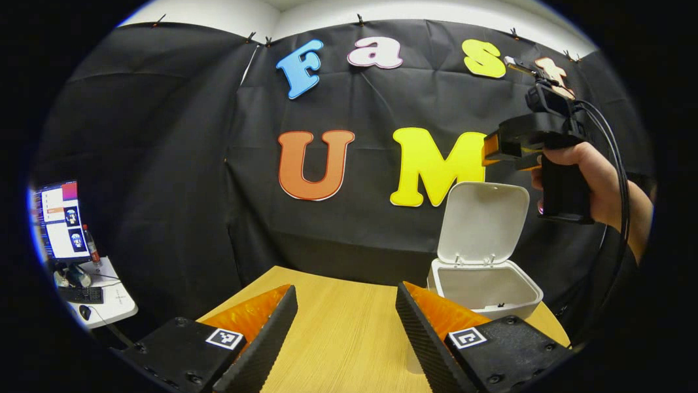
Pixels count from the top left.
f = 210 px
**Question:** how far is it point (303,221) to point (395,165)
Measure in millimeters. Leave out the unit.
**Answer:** 383

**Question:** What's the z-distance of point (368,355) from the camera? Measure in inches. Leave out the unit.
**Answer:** 12.7

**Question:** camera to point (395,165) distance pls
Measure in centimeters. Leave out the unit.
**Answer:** 63.5

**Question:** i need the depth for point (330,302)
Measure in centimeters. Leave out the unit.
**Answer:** 52.7

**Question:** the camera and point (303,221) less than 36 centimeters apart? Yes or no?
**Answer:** no

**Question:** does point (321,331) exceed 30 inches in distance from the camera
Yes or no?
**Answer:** no

